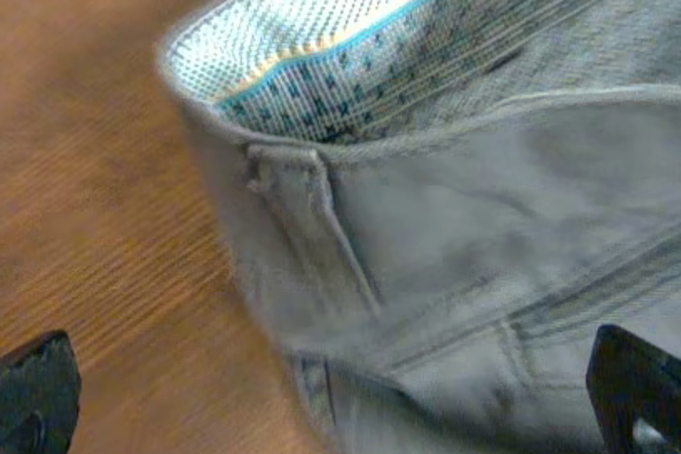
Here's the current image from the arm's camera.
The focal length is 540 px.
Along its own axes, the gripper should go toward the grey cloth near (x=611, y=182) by 76 mm right and 3 mm up.
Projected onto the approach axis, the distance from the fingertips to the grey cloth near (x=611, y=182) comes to 60 mm.
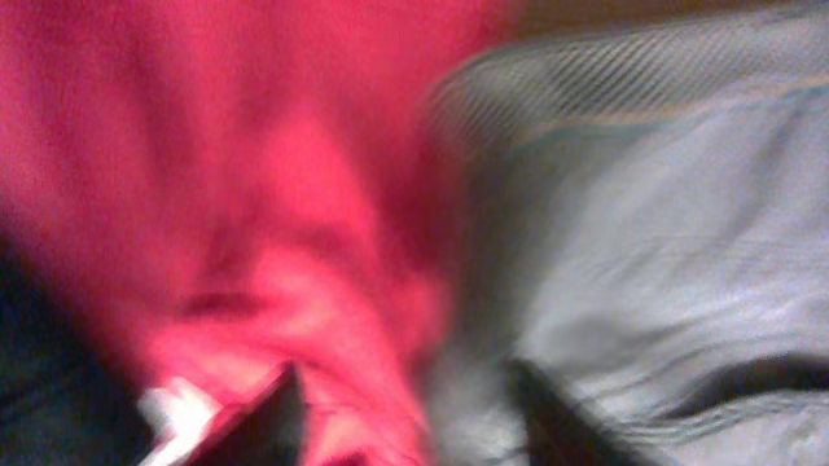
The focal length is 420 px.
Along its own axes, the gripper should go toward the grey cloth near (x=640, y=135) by 63 mm right and 46 mm up.
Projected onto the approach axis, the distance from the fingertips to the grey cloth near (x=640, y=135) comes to 45 mm.
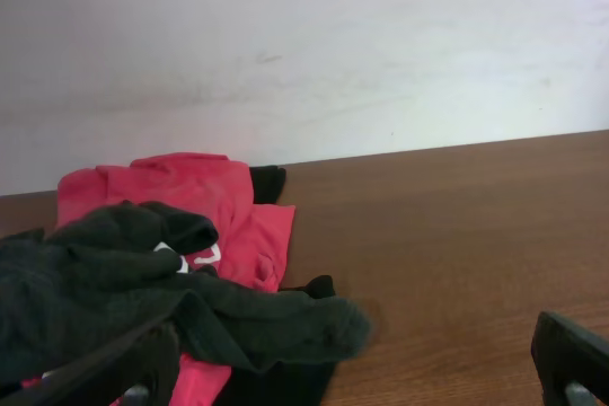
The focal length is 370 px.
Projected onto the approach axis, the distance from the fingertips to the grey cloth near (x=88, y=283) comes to 117 mm.
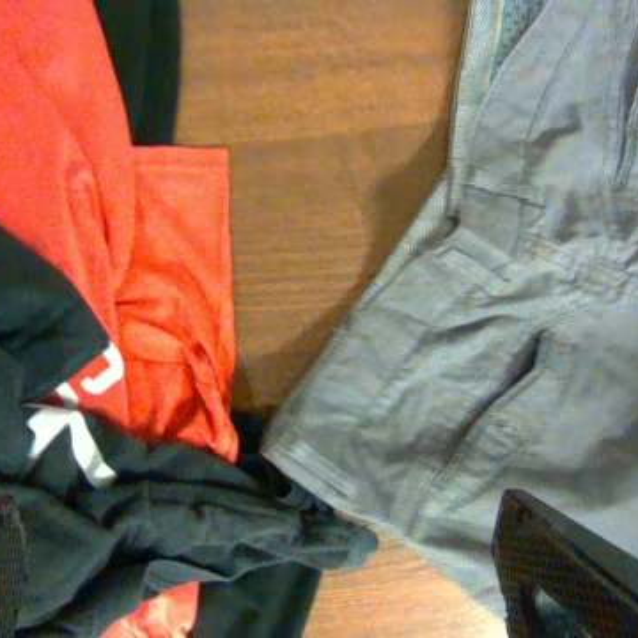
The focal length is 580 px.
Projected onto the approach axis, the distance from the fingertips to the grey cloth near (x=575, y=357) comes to 240 mm.
